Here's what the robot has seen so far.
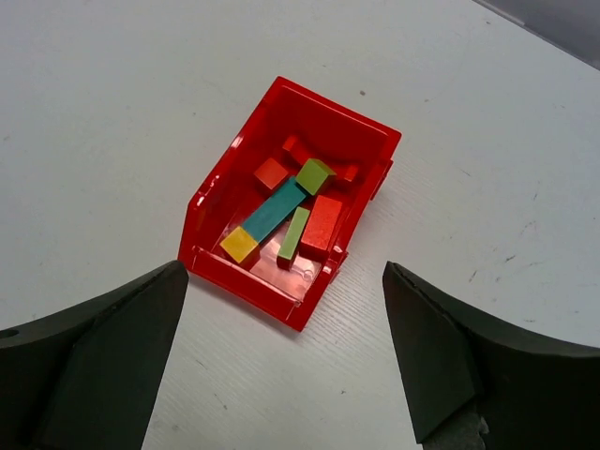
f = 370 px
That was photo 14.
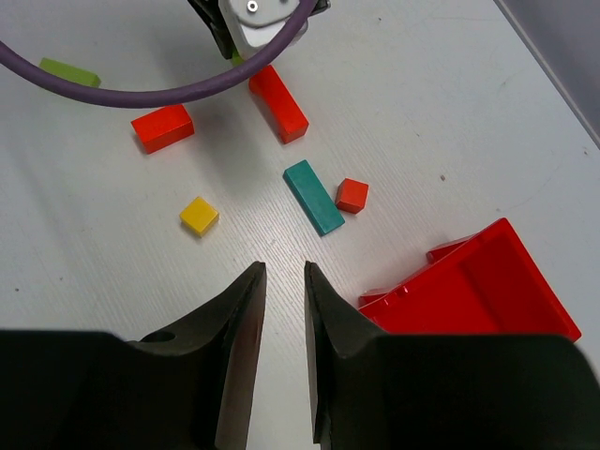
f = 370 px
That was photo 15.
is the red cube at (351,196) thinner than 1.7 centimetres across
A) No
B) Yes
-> A
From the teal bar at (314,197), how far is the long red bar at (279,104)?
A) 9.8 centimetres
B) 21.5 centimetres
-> A
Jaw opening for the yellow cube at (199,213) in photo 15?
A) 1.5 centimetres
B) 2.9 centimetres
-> B
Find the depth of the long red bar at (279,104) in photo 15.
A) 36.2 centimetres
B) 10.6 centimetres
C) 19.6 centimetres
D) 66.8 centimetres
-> A
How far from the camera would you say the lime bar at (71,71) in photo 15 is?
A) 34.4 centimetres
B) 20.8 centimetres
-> A
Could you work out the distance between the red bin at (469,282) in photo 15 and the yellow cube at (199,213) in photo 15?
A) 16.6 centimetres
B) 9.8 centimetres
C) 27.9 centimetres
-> C
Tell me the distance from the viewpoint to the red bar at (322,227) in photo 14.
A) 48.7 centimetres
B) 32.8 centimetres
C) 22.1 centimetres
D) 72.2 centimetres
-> B
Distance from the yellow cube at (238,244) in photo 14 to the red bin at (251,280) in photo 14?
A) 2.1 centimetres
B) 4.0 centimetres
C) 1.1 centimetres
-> B
